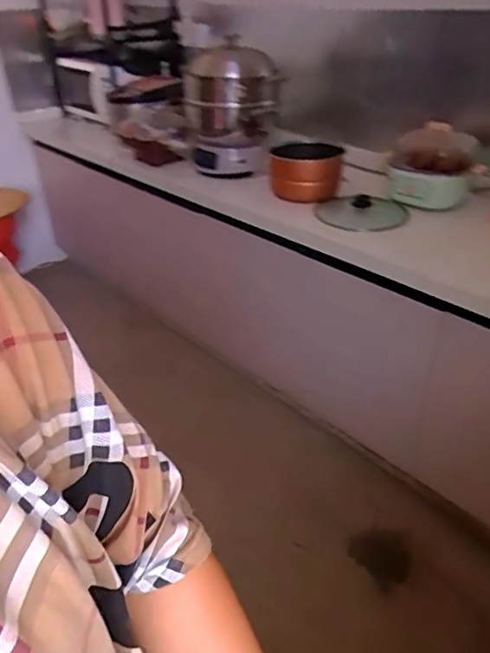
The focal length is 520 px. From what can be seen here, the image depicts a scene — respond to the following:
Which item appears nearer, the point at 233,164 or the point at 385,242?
the point at 385,242

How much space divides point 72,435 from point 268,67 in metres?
1.517

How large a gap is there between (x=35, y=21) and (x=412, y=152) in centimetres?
174.3

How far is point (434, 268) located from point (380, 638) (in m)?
0.891

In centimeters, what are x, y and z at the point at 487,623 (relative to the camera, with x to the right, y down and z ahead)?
(55.5, 67.9, 118.8)

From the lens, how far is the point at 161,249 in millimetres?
2120

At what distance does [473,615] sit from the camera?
1.211 metres

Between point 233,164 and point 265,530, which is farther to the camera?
point 233,164

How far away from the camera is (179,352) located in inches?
85.90

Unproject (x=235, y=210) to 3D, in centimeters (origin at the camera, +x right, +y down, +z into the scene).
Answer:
(-2.7, -35.0, 156.3)

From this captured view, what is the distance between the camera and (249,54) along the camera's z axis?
157.9cm

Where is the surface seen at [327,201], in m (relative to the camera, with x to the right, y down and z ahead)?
(0.248, -0.376, 1.561)

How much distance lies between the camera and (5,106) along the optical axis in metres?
2.354

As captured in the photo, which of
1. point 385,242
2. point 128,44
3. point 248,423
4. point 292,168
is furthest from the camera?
point 128,44

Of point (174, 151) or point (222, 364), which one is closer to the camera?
point (174, 151)

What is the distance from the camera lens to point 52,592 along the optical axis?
215 mm

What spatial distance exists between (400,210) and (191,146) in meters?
0.727

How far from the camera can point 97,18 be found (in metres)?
1.965

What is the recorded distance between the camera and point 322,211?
1569mm

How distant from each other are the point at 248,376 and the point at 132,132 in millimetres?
972

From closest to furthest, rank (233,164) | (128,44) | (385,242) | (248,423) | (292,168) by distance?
1. (385,242)
2. (292,168)
3. (233,164)
4. (248,423)
5. (128,44)

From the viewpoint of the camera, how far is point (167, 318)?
2.253 metres

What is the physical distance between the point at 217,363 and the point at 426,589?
1095 millimetres
